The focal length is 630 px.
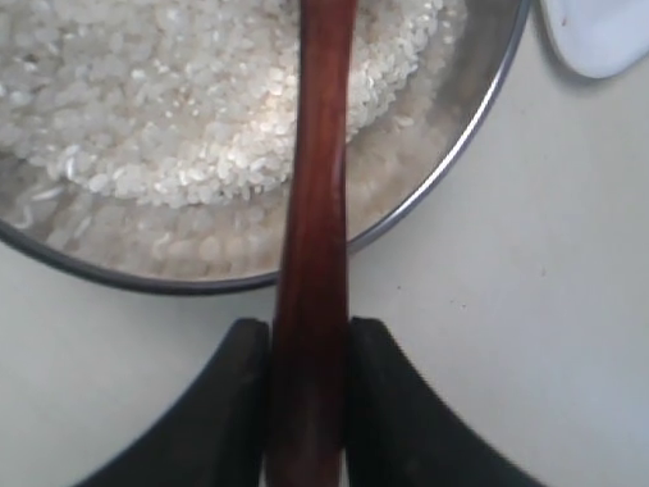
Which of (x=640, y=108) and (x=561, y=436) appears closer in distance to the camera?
(x=640, y=108)

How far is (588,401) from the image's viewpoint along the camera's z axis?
0.350m

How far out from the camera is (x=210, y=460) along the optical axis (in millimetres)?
73

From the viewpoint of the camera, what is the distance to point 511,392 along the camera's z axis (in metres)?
0.315

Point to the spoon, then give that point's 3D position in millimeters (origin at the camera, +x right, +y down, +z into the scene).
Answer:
(318, 146), at (-1, -16, 102)

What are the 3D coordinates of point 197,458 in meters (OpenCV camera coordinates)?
(-0.014, 0.024, 0.074)

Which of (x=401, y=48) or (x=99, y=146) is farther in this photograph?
(x=401, y=48)

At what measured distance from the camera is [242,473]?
0.083m

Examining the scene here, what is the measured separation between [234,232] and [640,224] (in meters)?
0.238

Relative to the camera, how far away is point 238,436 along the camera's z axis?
0.265 ft

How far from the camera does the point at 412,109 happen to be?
17.9 centimetres

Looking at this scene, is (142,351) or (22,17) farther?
(142,351)

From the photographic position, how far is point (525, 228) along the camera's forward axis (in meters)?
0.276

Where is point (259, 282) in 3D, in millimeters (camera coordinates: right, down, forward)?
(-14, 8, 137)

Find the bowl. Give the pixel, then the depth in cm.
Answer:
[508,58], 15.7 cm

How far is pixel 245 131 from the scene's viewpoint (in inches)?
5.99

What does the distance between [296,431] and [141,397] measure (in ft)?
0.416

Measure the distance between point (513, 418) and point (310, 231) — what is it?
0.256m

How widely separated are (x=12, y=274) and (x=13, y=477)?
70mm
